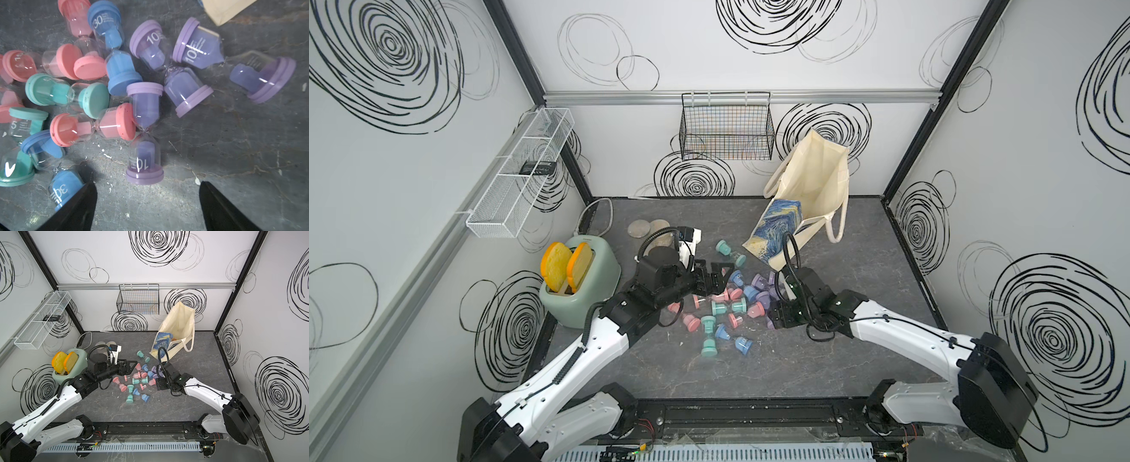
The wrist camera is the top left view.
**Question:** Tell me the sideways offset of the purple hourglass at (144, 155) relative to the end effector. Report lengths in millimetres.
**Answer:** Left by 5 mm.

